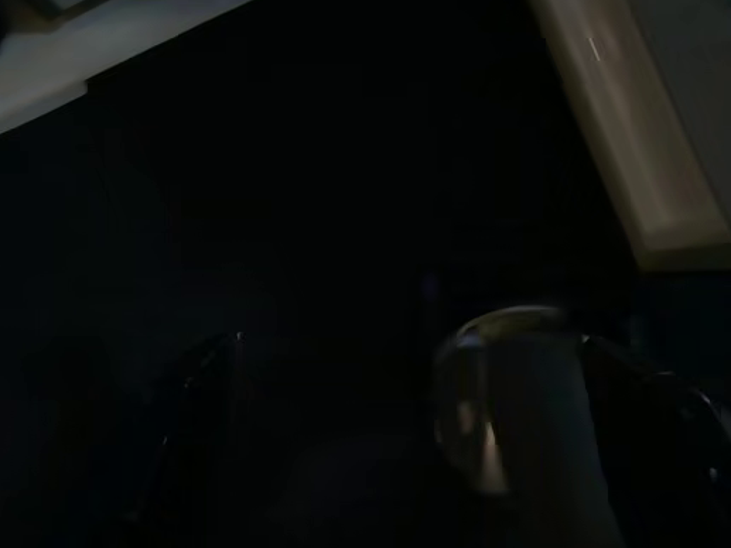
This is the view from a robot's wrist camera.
Question: Estimate how far from the lens the point at (689, 168) is. Roughly is fine.
Answer: 367 millimetres

Question: I want to know how far the point at (390, 284) is from the camera. Roughly is fine.
Answer: 424 millimetres

Question: Tell me the distance from the viewpoint to the point at (417, 225). Roughly is fine.
Answer: 427 millimetres

Question: From where this photo was taken, how far away is the point at (198, 61)? Roughly is fine.
Answer: 436 millimetres

Question: how far away is the point at (636, 132) from the camera in this shot
Roughly is fine.
Answer: 384 millimetres

Question: distance camera the point at (658, 256)
Roughly is fine.
Answer: 395 millimetres

